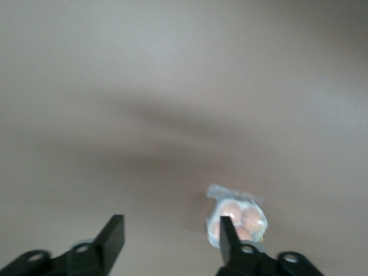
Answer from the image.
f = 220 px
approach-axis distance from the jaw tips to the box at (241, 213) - 276 millimetres
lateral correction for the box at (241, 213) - right
